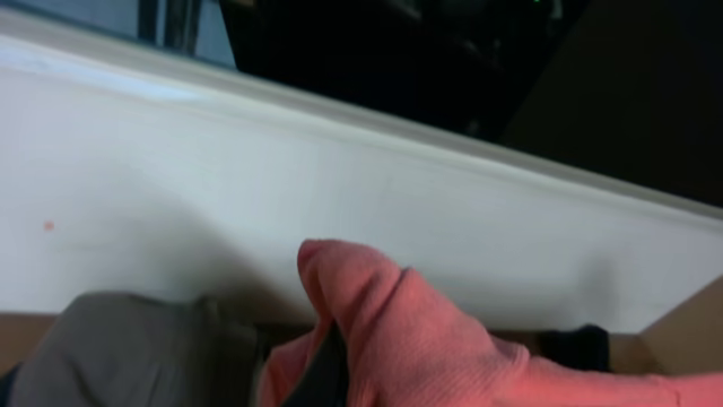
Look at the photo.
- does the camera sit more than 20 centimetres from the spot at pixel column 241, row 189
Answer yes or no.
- yes
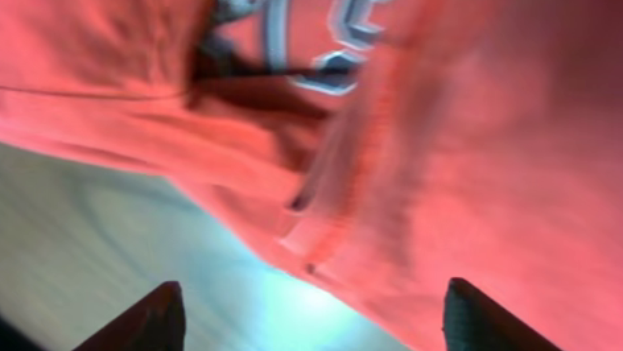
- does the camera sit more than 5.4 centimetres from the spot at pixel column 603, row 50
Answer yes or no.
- yes
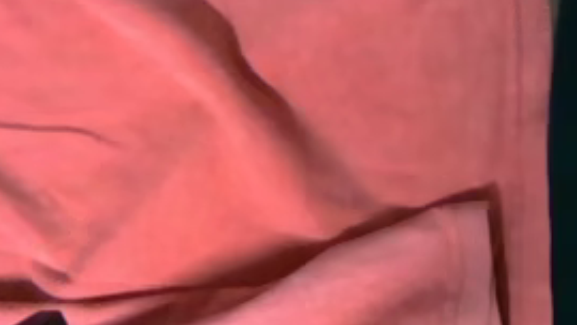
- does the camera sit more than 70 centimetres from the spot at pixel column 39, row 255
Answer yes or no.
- no
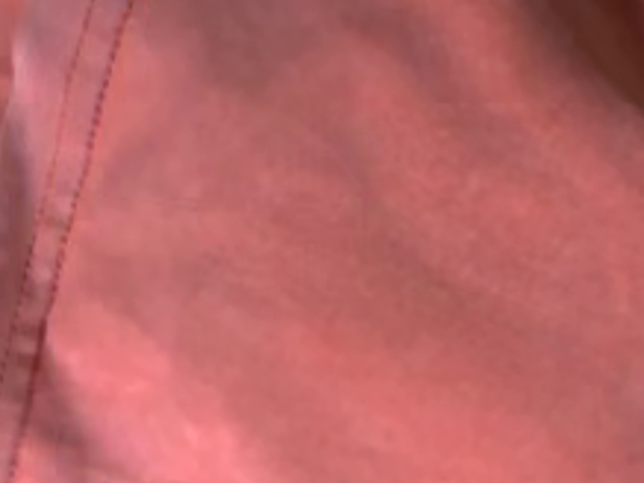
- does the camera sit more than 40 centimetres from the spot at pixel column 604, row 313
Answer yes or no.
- no
